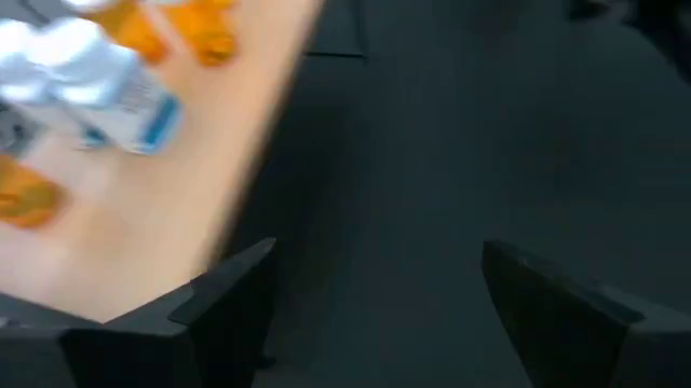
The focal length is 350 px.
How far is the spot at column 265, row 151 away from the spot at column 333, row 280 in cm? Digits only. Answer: 18.7
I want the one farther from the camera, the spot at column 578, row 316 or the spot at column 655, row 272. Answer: spot at column 655, row 272
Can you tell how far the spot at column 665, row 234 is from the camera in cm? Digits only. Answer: 31.6
